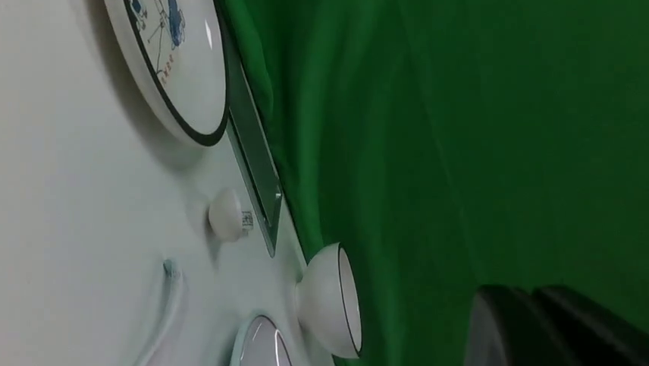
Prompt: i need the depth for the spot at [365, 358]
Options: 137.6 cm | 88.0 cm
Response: 88.0 cm

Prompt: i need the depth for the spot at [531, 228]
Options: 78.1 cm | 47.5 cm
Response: 78.1 cm

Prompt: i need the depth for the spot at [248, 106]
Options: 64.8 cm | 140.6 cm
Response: 64.8 cm

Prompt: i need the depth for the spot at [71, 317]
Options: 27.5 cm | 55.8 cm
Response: 27.5 cm

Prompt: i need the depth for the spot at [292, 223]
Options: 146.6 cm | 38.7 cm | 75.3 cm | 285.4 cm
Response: 75.3 cm

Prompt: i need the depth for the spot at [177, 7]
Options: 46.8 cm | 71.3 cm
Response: 46.8 cm

